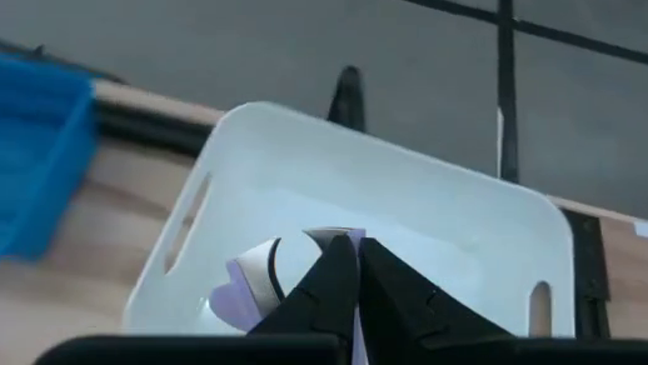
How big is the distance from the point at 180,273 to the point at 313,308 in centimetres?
16.2

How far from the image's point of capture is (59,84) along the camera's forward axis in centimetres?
24.0

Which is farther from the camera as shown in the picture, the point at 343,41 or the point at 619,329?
the point at 343,41

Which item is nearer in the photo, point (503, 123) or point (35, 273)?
point (35, 273)

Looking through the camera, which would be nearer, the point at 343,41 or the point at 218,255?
the point at 218,255

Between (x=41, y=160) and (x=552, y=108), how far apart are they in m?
1.67

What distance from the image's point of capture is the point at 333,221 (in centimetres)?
27.7

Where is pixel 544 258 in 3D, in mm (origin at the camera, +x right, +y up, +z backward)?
(120, -41, -222)

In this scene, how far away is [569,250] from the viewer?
0.21 meters

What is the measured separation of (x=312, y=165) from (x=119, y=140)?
5.64 inches

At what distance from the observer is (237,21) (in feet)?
4.84

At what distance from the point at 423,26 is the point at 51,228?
1.62m

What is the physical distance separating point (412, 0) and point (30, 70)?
66.23 inches

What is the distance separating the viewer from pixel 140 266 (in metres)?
0.25

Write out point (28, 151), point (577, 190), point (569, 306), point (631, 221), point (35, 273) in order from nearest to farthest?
point (569, 306), point (35, 273), point (28, 151), point (631, 221), point (577, 190)

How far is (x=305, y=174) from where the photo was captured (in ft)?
0.86

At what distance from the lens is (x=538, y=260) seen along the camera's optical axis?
0.22m

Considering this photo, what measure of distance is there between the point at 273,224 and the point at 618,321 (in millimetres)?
250

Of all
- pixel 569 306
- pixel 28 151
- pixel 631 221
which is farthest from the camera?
pixel 631 221

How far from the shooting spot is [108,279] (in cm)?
24.2

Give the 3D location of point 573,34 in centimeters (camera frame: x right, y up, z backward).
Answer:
(107.3, 63.7, -175.2)

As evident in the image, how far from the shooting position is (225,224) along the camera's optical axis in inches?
10.15

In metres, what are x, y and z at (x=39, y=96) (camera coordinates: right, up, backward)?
(-0.179, 0.054, -0.250)
